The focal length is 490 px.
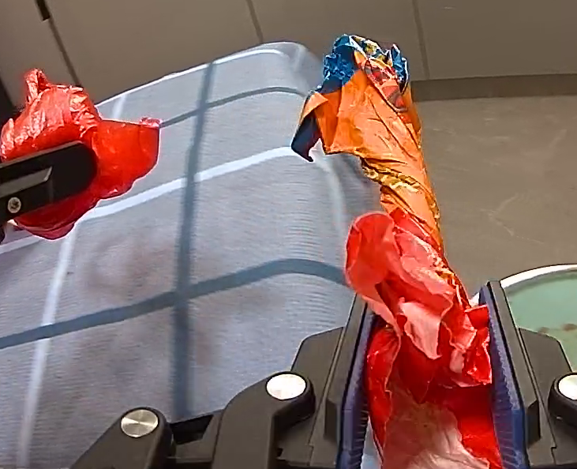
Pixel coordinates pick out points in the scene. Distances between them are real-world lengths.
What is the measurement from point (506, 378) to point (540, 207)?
0.879 meters

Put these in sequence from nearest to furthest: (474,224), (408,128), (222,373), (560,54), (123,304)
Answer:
(408,128), (222,373), (123,304), (474,224), (560,54)

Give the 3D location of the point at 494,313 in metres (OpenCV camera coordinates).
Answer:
(0.043, 0.018, 0.097)

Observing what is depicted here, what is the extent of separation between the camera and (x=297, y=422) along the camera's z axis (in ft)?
0.255

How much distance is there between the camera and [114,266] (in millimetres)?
296

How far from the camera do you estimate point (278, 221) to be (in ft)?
0.888

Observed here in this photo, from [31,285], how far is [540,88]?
1.137 meters

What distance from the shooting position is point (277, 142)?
331 mm

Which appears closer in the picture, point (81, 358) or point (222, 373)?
point (222, 373)

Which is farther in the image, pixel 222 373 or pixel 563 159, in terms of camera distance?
pixel 563 159

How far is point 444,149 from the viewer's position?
3.444 ft

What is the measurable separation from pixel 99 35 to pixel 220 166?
53.63 inches

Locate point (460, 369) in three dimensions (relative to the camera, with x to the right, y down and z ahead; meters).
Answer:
(0.033, 0.028, 0.092)

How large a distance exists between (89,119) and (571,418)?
0.558 feet

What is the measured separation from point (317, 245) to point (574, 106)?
3.381ft

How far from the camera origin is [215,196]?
0.308 m

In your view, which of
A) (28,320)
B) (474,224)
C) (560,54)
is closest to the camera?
(28,320)

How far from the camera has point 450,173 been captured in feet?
3.239

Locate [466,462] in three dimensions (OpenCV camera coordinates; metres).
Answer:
(0.032, 0.047, 0.085)

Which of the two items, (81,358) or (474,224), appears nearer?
(81,358)

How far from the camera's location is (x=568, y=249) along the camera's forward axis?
0.747 m

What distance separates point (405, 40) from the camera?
107.7cm

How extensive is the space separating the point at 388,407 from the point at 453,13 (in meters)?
1.094
